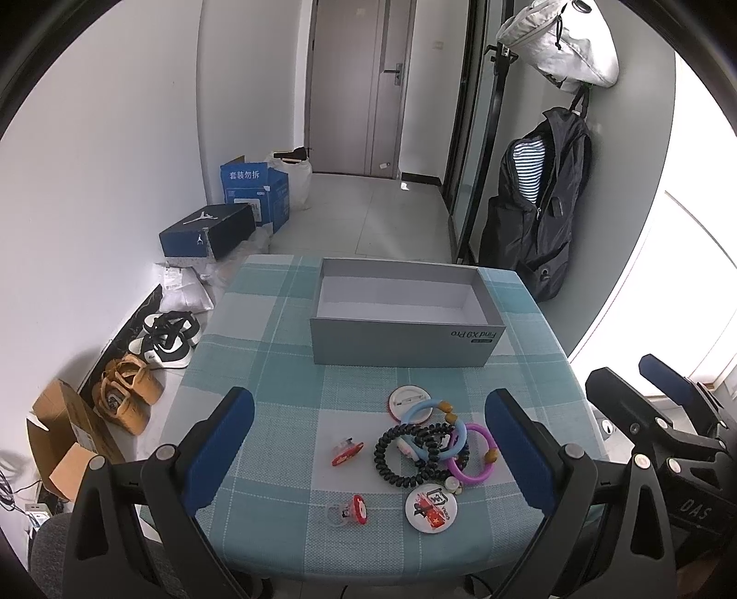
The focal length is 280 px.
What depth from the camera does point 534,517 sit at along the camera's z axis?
6.45 inches

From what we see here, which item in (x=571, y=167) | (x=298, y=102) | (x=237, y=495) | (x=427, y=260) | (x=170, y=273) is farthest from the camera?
(x=298, y=102)

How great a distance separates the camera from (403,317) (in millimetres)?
332

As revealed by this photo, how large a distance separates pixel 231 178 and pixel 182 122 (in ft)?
1.385

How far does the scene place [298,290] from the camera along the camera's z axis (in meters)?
0.357

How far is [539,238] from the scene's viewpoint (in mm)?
478

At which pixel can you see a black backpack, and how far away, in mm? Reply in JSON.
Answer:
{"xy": [535, 221], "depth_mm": 474}

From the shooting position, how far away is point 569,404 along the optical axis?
24.8 centimetres

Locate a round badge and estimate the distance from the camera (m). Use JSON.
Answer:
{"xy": [429, 505], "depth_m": 0.177}

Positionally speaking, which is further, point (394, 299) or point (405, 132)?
point (405, 132)

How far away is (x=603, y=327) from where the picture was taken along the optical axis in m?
0.419

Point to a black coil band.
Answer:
[392, 454]

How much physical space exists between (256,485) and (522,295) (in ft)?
1.378

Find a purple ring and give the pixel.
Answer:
[475,475]

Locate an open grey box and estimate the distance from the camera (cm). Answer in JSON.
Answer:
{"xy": [406, 343], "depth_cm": 25.7}

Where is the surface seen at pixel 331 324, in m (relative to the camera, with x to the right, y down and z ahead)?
(-0.031, 0.009, 0.239)

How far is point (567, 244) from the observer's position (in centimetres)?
46.1

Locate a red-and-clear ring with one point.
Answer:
[350,510]

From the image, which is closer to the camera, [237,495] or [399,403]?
[237,495]

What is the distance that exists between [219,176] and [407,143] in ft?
5.288

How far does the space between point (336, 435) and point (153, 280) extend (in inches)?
41.16

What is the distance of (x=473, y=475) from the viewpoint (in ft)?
0.655

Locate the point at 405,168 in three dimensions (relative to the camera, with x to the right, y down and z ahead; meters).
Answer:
(0.328, -1.276, 2.252)
